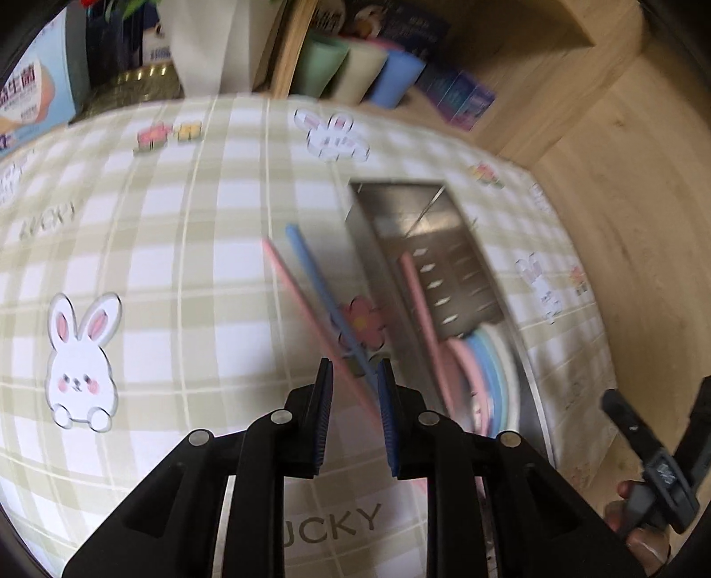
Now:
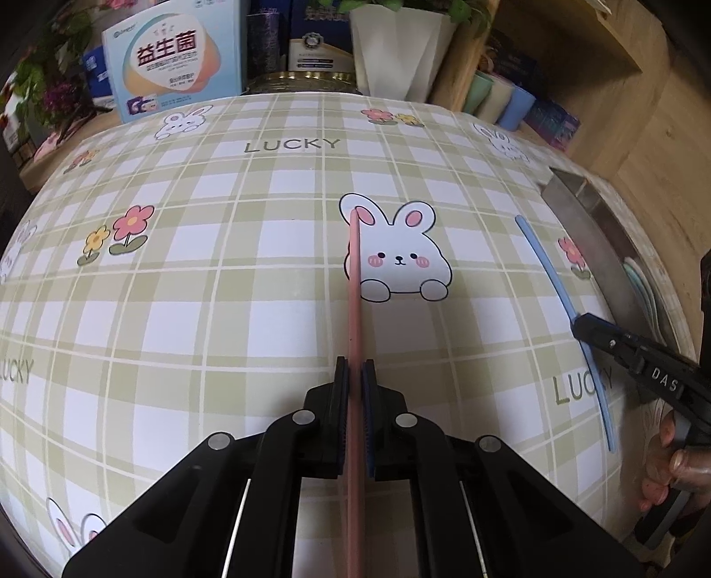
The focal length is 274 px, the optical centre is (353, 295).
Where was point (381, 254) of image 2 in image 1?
[66, 378]
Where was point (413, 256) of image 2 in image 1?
[87, 380]
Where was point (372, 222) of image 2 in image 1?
[65, 337]
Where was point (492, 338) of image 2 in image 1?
hidden
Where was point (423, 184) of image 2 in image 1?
[128, 261]
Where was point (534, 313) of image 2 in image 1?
hidden
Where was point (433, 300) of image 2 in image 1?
[98, 431]
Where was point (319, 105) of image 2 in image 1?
[102, 137]
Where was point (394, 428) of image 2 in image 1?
on the gripper
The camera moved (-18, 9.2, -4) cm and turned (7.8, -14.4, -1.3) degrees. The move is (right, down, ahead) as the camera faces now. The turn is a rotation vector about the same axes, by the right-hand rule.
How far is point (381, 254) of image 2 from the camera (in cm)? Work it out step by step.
Same point in image 1: (66, 378)
Lens distortion: too large to triangulate
Depth by eye ~ 17.2 cm
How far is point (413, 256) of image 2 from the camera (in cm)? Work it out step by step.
Same point in image 1: (87, 380)
Lens distortion: too large to triangulate
Depth by eye ~ 17.5 cm
